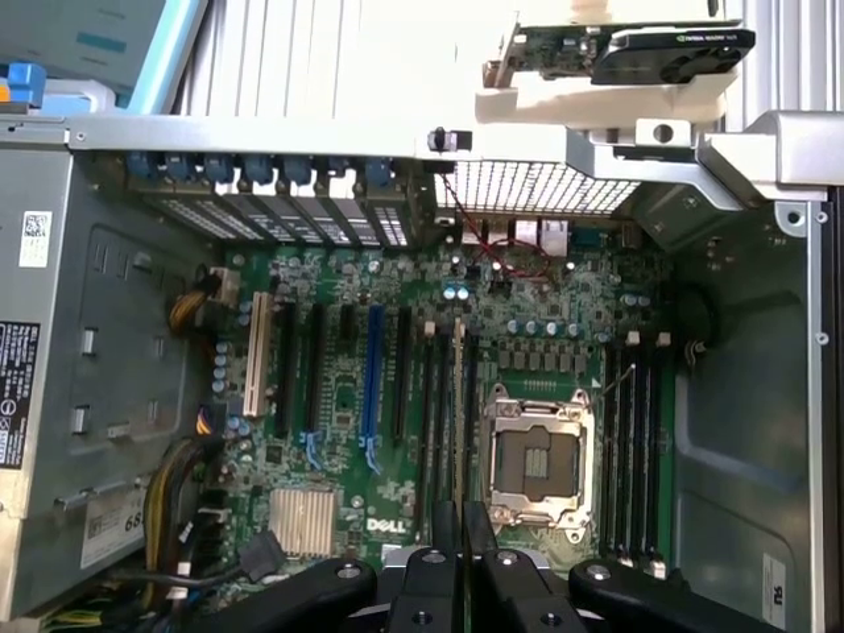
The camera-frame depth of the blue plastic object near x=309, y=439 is 0.35 meters.
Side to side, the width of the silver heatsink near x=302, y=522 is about 0.04 meters.
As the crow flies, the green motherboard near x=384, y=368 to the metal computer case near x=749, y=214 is 0.24 meters.
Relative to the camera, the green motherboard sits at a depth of 0.37 meters.
